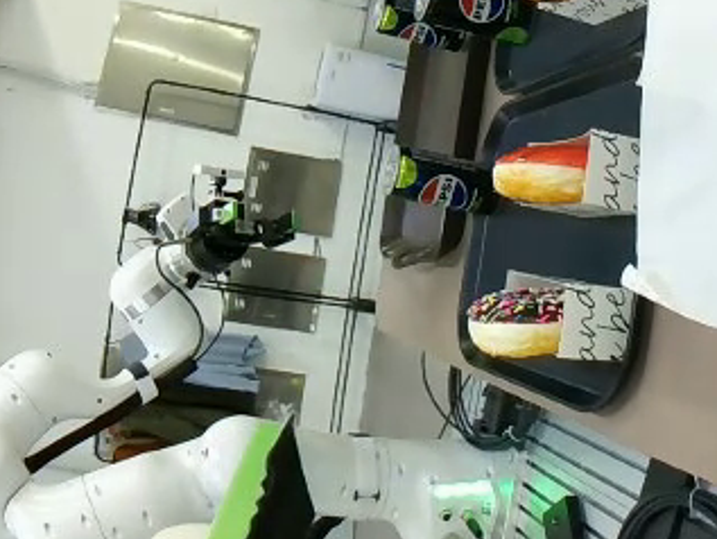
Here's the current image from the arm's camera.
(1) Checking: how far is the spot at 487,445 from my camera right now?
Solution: The estimated depth of the spot at 487,445 from the camera is 105.7 cm.
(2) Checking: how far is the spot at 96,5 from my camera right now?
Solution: The estimated depth of the spot at 96,5 from the camera is 428.1 cm.
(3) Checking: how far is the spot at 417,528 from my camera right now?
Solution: The estimated depth of the spot at 417,528 from the camera is 103.7 cm.
